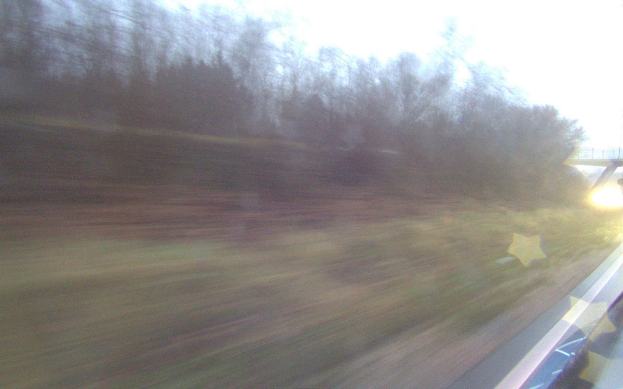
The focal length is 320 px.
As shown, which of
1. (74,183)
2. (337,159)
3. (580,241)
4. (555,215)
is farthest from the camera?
(555,215)

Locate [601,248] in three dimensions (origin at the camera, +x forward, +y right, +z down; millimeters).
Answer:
(9247, 8439, 1583)

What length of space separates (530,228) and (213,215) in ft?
40.5

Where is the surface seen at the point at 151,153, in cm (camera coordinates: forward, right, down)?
(530, -257, -59)

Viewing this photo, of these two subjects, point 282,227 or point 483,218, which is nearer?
point 282,227

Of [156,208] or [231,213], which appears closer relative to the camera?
[156,208]

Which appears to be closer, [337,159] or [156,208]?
[156,208]

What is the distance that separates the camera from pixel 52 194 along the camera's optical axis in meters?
4.43

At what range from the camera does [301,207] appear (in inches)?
280

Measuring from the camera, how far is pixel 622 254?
26.0ft

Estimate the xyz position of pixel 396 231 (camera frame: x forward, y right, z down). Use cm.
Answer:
(744, 205, 92)

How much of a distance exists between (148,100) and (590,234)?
49.3 feet

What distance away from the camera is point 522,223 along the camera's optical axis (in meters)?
12.4

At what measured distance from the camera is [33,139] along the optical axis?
5.04 m

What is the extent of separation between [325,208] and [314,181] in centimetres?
93

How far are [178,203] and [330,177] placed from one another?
4.52 meters

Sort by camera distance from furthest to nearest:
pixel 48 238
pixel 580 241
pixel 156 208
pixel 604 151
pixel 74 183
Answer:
pixel 604 151
pixel 580 241
pixel 156 208
pixel 74 183
pixel 48 238

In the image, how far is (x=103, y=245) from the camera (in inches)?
155

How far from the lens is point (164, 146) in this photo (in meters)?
5.60

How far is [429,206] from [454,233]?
1468 millimetres

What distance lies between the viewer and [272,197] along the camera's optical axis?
6.81m

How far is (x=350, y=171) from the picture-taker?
29.5ft

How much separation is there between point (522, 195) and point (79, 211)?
21803 mm
